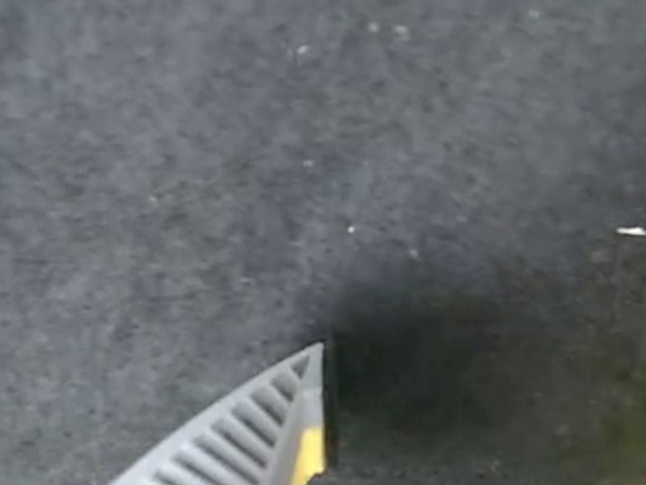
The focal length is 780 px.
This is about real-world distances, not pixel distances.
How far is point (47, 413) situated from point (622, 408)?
0.298ft

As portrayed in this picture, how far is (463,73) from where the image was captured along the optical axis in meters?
0.104

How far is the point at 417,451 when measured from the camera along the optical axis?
127 mm

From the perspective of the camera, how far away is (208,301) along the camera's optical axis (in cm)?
11.8

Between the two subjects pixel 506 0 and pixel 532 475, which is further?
pixel 532 475

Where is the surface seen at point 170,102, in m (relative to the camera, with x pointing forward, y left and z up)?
(0.107, 0.020, 0.019)

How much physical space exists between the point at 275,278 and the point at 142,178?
0.077ft

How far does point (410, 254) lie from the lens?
114mm

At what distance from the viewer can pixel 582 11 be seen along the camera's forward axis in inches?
3.94

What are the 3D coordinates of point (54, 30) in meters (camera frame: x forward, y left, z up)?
(0.104, 0.034, 0.027)

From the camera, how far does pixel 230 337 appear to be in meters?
0.120

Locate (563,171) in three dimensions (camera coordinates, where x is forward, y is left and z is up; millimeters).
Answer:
(108, -34, 10)

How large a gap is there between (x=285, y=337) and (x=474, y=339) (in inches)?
1.13

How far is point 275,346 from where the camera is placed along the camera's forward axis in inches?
4.73

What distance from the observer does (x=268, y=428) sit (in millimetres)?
102

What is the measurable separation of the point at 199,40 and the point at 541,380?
71 mm

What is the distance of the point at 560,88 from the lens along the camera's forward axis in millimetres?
104

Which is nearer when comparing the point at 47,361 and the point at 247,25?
the point at 247,25

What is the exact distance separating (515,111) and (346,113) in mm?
23
